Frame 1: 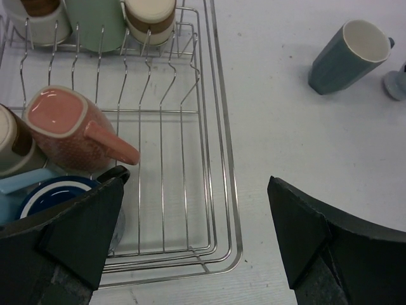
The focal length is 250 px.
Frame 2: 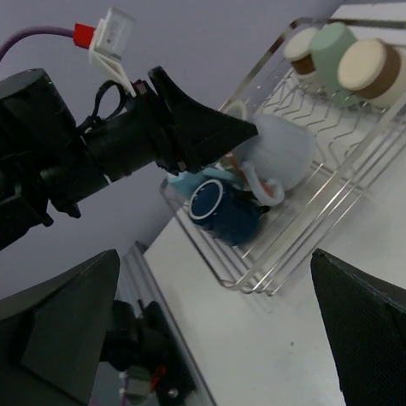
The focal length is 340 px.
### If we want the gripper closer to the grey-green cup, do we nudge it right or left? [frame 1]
right

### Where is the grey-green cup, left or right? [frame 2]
right

